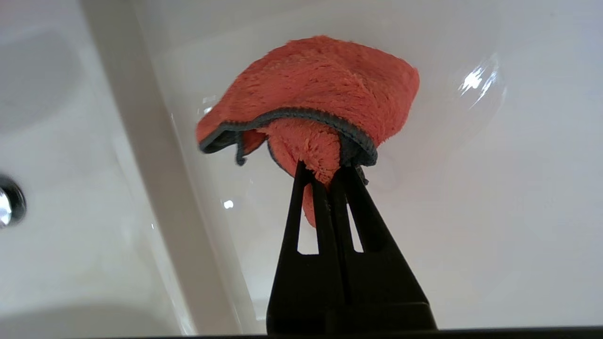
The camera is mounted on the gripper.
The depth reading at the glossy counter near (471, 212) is 0.25m.
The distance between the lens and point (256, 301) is 0.31m.
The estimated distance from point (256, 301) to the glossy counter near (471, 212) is 0.22m.
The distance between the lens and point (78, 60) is 0.21m.
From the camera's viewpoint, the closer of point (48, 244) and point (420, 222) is point (420, 222).
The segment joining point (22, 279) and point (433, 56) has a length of 0.59m.
